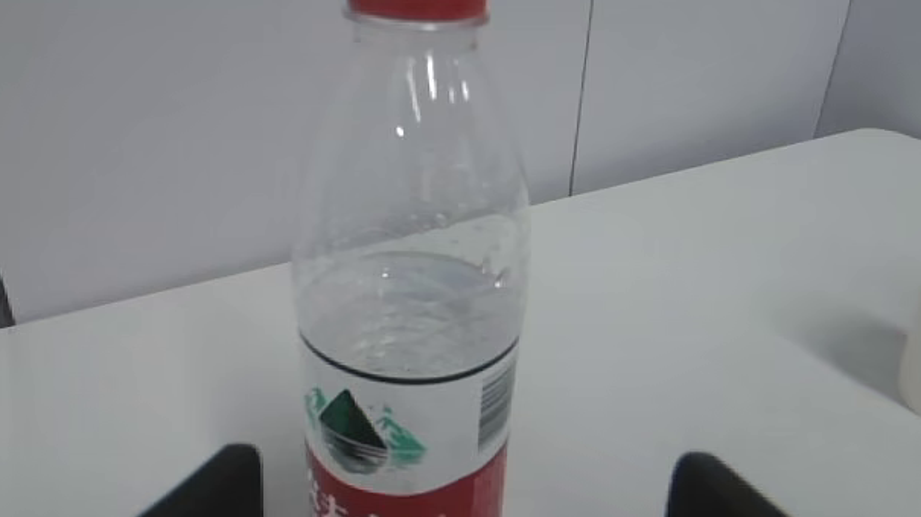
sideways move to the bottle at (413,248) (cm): 1.4 left
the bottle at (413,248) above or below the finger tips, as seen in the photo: above
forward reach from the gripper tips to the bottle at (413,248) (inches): 2.7
